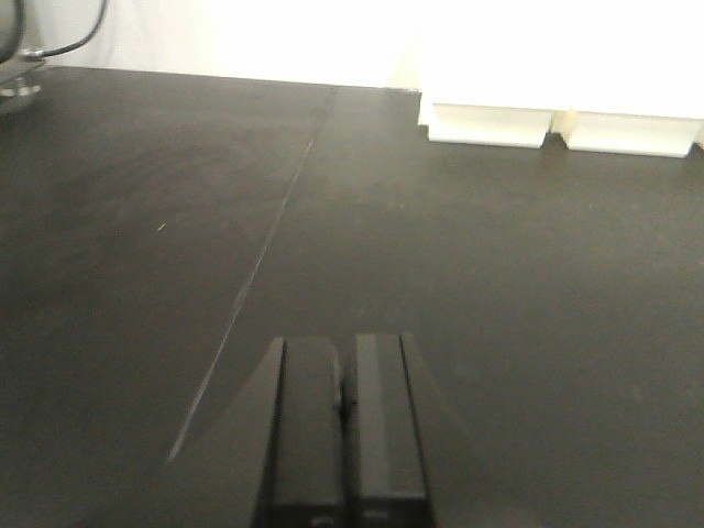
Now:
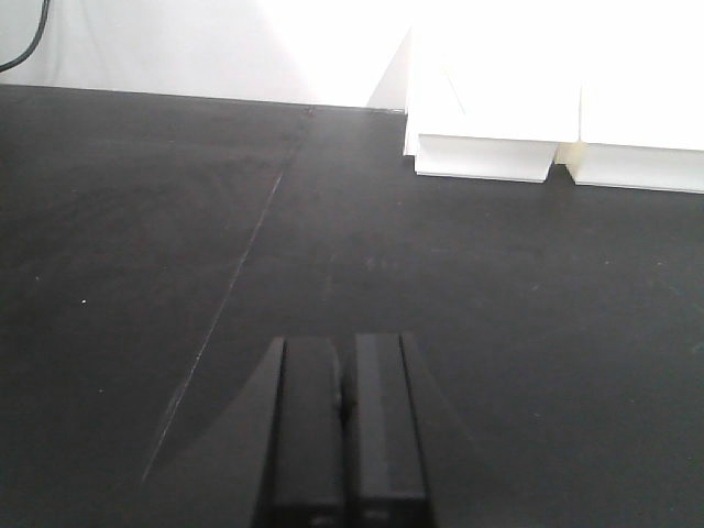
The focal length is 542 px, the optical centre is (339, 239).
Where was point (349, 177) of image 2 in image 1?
[371, 142]
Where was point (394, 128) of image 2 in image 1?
[409, 104]
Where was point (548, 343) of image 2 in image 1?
[534, 261]
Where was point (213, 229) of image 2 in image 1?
[258, 179]
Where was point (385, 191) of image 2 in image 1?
[402, 153]
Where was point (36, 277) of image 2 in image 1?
[119, 209]
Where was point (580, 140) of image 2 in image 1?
[571, 109]
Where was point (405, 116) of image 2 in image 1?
[419, 94]
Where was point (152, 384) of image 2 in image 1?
[221, 280]
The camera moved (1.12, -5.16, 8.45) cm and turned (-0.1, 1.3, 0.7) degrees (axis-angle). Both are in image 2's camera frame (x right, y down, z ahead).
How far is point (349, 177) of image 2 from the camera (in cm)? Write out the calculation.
Same point in image 1: (371, 142)
Lens distortion: small
Corrected for the turn = (371, 142) rotated by (0.1, -1.3, -0.7) degrees = (357, 141)
Parallax in y = 141 - 177 = -36 px
Pixels from centre = 141 - 239 = -98 px
Depth = (focal length * move down - pixels from centre * move ahead) / parallax = (542 * (-5.16) - (-98) * 8.45) / (-36) = (-2796.72 - (-828.1)) / (-36) = -1968.62 / (-36) = 54.7 cm
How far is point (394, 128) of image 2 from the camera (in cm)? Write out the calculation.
Same point in image 1: (409, 104)
Lens distortion: small
Corrected for the turn = (409, 104) rotated by (0.1, -1.3, -0.7) degrees = (395, 103)
Parallax in y = 103 - 128 = -25 px
Pixels from centre = 103 - 239 = -136 px
Depth = (focal length * move down - pixels from centre * move ahead) / parallax = (542 * (-5.16) - (-136) * 8.45) / (-25) = (-2796.72 - (-1149.2)) / (-25) = -1647.52 / (-25) = 65.9 cm
